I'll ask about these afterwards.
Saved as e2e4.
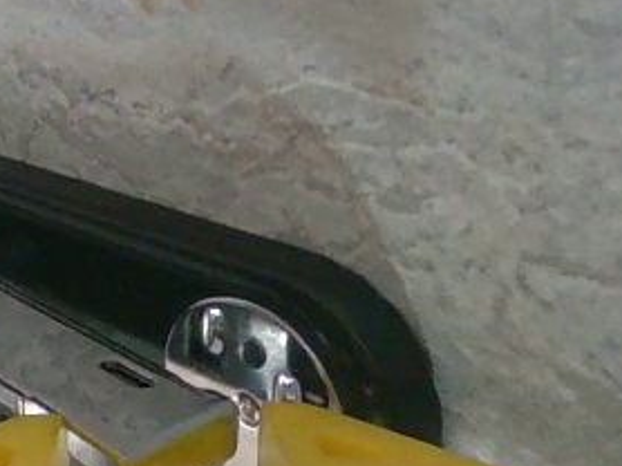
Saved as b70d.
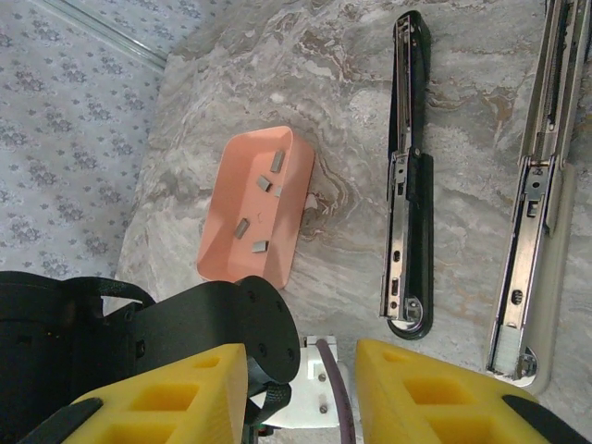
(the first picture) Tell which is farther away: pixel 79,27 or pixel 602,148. pixel 79,27
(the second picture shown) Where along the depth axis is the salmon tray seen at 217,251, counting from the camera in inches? 18.2 inches
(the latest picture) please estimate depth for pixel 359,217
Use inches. 13.7 inches
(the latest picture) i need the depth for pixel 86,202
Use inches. 30.3 inches
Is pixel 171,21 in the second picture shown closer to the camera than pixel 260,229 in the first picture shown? no
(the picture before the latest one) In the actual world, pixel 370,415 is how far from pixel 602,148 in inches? 1.5 inches
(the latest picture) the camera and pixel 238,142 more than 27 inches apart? no
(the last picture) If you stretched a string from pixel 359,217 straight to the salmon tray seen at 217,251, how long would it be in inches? 8.0 inches
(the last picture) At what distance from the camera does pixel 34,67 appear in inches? 28.0 inches
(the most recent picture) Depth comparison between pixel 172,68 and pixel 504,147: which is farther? pixel 172,68
